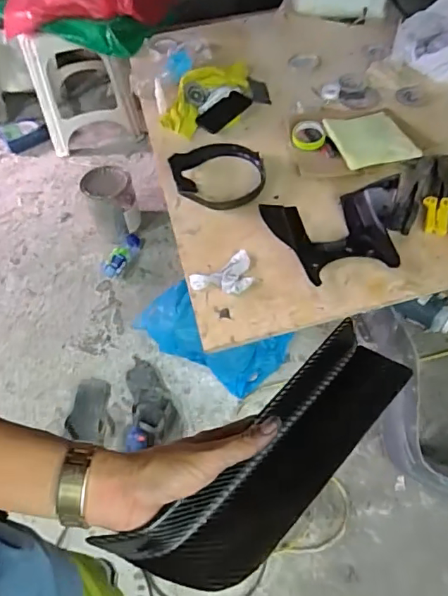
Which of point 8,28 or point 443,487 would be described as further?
point 8,28

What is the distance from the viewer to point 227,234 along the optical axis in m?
1.211

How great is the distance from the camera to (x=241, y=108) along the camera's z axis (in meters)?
1.445

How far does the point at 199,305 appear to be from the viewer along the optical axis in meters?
1.118

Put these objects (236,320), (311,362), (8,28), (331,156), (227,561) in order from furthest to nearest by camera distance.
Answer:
(8,28)
(331,156)
(236,320)
(311,362)
(227,561)

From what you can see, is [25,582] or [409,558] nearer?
[25,582]

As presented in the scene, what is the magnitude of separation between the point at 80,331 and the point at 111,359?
0.141 metres

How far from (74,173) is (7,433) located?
1652 mm

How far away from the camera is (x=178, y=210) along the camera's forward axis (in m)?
1.274

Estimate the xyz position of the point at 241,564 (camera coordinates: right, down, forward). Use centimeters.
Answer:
(1.3, 19.3, 36.2)

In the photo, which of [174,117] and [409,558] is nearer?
[409,558]

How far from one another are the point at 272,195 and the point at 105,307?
65.8 centimetres

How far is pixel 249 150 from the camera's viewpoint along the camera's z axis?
1.312 meters

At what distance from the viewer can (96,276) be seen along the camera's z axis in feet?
5.427

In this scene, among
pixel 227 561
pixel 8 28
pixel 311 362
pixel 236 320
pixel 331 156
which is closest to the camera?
pixel 227 561

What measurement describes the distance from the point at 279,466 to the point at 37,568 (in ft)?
0.835

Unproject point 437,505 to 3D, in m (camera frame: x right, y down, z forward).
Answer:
(0.510, 0.498, 1.176)

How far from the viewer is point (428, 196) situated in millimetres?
1190

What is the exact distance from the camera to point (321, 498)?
1.222 m

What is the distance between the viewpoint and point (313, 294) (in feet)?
3.634

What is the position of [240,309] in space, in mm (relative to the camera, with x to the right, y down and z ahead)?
(37, 25, 1103)

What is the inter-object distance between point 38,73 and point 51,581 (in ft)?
5.705

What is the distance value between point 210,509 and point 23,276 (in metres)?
1.427
